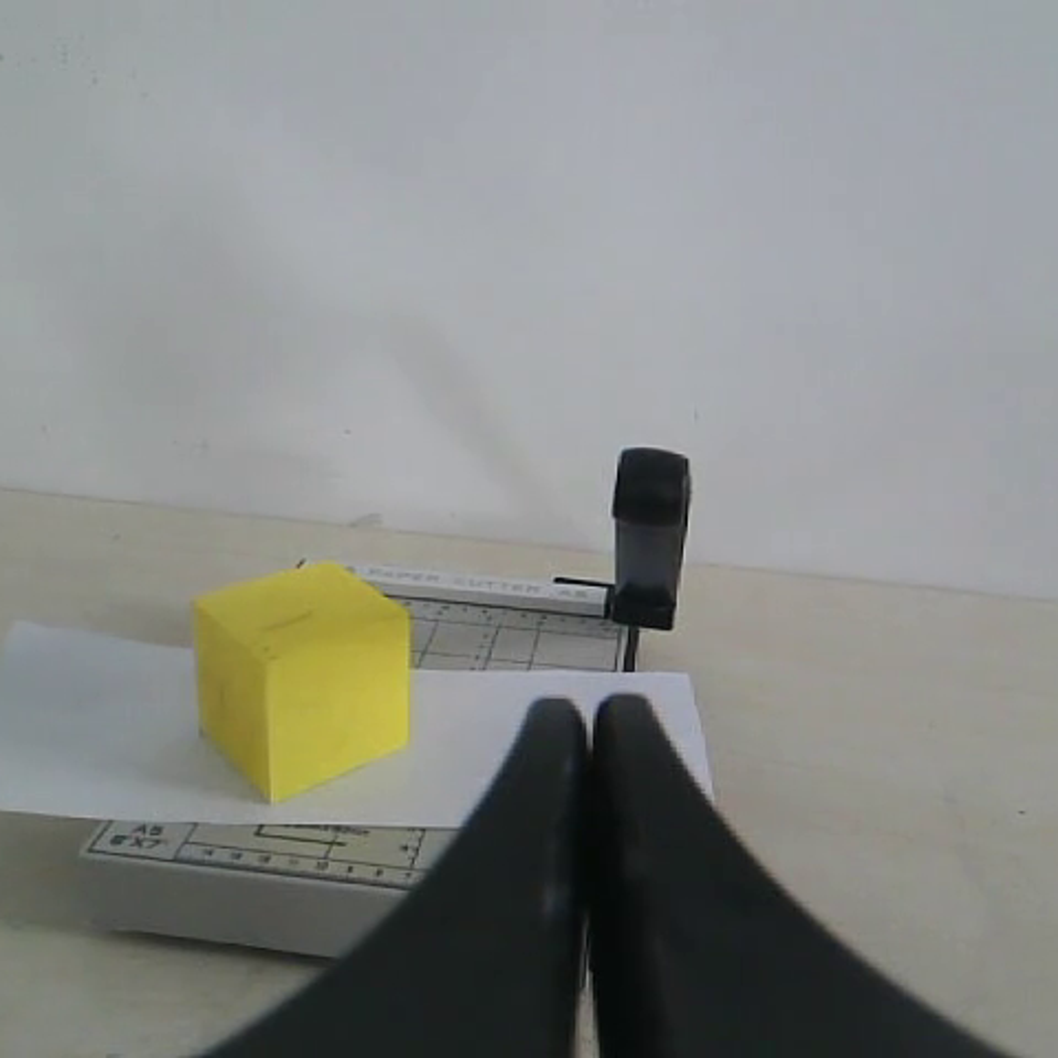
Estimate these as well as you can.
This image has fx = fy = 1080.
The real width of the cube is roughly 88 mm.
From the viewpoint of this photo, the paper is 443 mm away.
